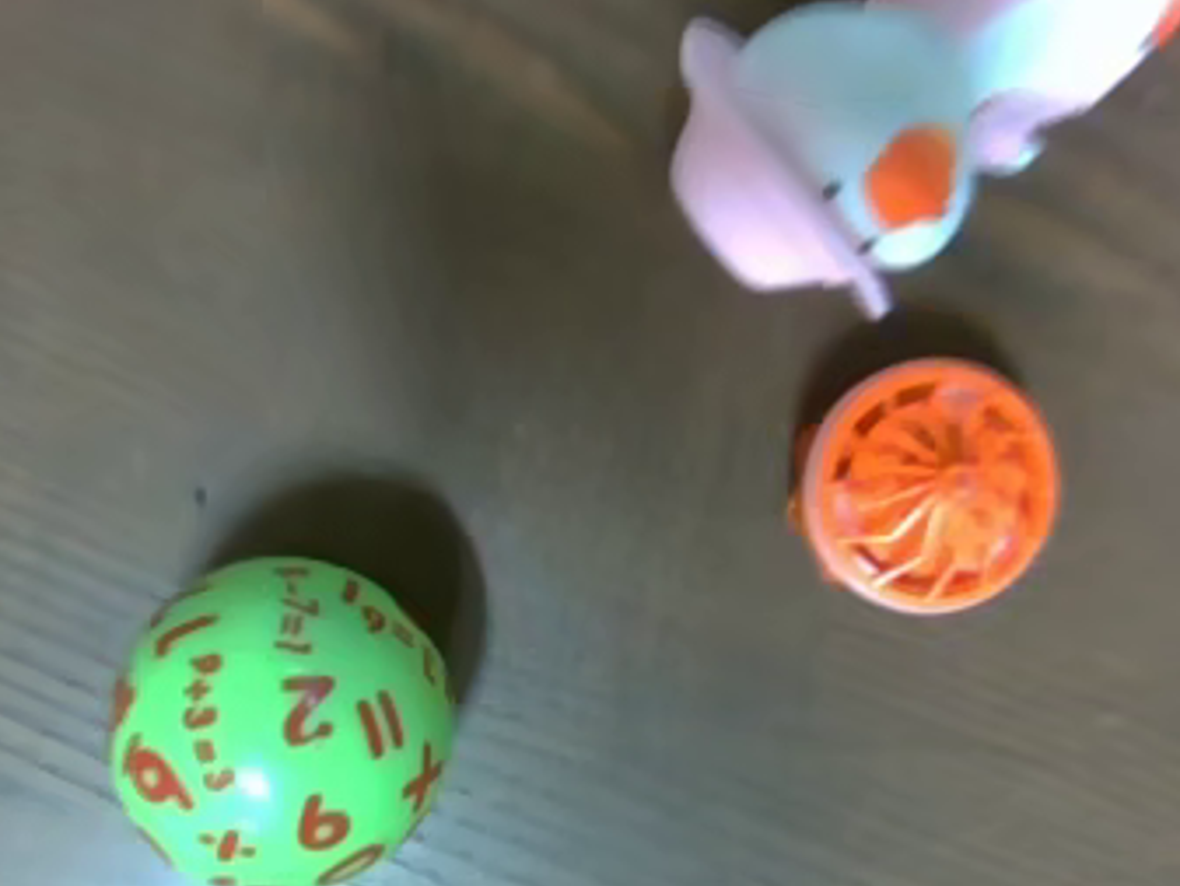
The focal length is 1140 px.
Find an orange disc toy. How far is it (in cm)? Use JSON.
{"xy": [926, 499], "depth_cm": 22.9}
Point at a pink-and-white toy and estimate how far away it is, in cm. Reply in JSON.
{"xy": [887, 96], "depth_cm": 20.0}
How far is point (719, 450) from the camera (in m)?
0.26
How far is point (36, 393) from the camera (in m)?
0.25
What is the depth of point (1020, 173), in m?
0.25
